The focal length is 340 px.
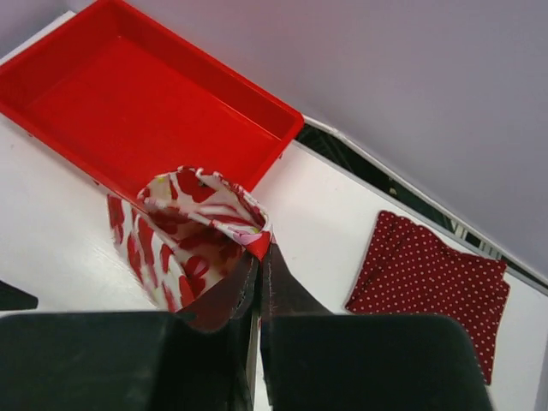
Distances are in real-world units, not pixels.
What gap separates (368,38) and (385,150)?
9.08 inches

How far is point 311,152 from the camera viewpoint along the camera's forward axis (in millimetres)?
657

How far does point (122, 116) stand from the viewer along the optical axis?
0.608 metres

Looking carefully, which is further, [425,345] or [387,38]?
[387,38]

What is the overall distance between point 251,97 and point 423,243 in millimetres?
397

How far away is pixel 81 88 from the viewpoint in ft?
2.015

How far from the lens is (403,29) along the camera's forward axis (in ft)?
1.426

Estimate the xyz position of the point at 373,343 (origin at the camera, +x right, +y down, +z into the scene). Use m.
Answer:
(0.009, 0.013, 0.032)

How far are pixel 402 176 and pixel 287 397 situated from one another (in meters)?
0.696

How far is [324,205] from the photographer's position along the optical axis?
614mm

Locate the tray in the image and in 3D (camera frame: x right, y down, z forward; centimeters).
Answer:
(128,111), at (-26.8, -17.6, 61.4)

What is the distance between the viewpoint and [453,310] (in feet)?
1.826

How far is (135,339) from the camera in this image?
0.032 meters

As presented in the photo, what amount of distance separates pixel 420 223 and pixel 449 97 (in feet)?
0.820

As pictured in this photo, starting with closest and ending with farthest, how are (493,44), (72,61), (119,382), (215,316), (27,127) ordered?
(119,382)
(215,316)
(493,44)
(27,127)
(72,61)

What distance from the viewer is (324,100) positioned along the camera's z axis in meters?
0.626

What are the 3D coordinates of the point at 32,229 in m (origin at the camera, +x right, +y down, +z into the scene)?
(-0.368, 0.033, 0.508)

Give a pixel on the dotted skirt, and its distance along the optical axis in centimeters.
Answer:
(427, 278), 56.9 centimeters

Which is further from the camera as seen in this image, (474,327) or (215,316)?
(474,327)
